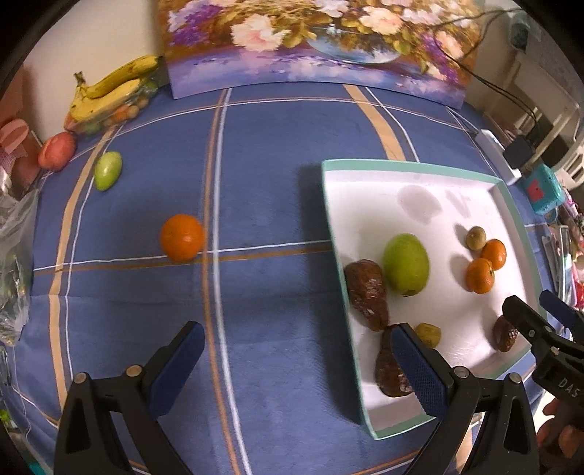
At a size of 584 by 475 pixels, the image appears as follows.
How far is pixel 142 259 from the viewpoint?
17.1cm

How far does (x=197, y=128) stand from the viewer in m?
0.230

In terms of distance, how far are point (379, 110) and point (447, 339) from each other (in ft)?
1.005

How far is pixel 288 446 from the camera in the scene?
125 millimetres

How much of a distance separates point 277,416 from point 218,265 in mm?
128

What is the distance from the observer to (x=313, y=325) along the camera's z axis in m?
0.162

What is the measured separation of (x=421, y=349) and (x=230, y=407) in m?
0.139

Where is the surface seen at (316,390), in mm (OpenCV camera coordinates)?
(16, 99, 145)

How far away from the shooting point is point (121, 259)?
6.67 inches

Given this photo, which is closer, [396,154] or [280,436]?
[280,436]

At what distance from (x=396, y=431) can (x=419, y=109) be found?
1.472 feet

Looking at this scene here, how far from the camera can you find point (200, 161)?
0.210 m

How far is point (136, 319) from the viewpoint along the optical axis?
0.152 m

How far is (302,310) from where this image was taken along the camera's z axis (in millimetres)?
166

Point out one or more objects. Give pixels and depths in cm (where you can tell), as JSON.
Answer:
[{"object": "small green fruit", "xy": [108, 170]}, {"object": "red fruit", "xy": [57, 154]}, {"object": "small yellow fruit", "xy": [429, 333], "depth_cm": 14.2}]

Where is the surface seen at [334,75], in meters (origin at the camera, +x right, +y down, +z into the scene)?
(0.066, -0.301, 0.279)

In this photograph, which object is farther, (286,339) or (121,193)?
(121,193)

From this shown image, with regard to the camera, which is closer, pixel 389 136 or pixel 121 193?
pixel 121 193
